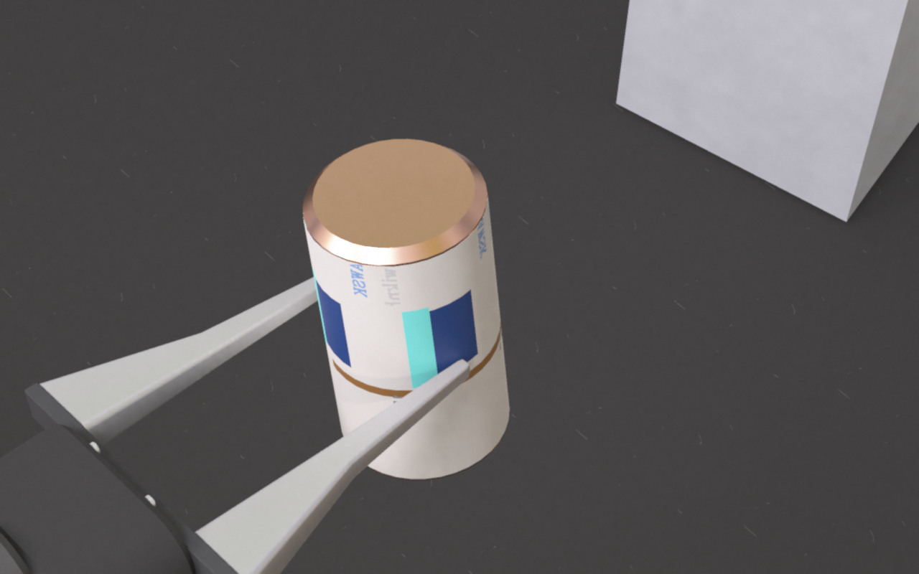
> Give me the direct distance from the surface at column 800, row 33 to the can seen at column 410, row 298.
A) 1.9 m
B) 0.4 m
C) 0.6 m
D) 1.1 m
D)
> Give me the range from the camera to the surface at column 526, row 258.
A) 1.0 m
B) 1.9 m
B)
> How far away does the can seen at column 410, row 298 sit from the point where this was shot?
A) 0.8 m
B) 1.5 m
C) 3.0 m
A)
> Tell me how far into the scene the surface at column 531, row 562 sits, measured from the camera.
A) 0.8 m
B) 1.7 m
B)
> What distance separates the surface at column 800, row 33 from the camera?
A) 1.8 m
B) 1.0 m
A)
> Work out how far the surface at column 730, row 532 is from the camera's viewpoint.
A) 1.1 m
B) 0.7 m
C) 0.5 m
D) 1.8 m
D)
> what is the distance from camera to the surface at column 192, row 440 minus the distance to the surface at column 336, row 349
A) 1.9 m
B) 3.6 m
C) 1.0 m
C)
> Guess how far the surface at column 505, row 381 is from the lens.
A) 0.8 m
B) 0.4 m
A)
